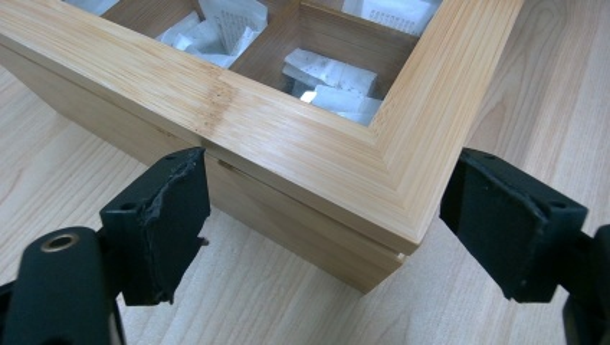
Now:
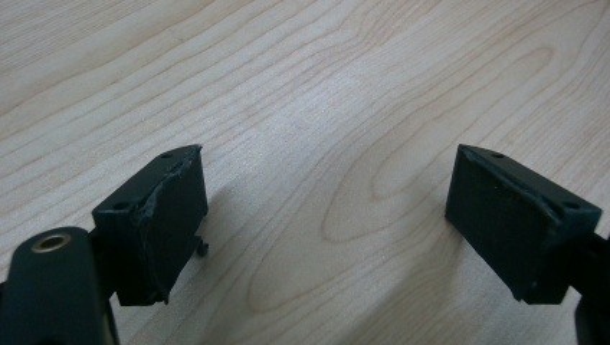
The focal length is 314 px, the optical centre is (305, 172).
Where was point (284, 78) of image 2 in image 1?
out of view
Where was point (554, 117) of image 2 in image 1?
out of view
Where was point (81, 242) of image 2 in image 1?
on the gripper
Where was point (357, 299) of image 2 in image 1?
out of view
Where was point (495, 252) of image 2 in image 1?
on the gripper
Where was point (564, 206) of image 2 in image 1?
on the gripper
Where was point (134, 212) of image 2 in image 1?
on the gripper
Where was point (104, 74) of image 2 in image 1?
out of view
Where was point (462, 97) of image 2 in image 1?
out of view
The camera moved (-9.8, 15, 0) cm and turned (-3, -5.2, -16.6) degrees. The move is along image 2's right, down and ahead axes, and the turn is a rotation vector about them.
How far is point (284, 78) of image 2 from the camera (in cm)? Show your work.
Match in image 1: out of view, so can't triangulate
Estimated depth ≈ 12.3 cm
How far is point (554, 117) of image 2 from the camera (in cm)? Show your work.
Match in image 1: out of view, so can't triangulate
Estimated depth ≈ 11.6 cm
